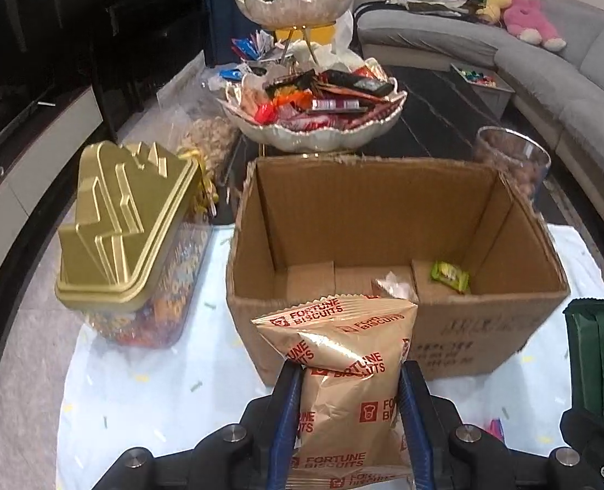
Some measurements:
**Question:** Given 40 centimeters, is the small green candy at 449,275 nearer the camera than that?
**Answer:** Yes.

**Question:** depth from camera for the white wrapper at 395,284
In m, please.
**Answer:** About 0.321 meters.

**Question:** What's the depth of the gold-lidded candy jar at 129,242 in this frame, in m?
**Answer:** About 0.281 meters.

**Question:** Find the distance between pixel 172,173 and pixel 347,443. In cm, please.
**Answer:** About 34.0 centimeters.

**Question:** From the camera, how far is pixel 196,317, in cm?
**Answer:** About 36.3 centimeters.

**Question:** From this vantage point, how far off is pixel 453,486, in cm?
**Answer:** About 5.4 centimeters.

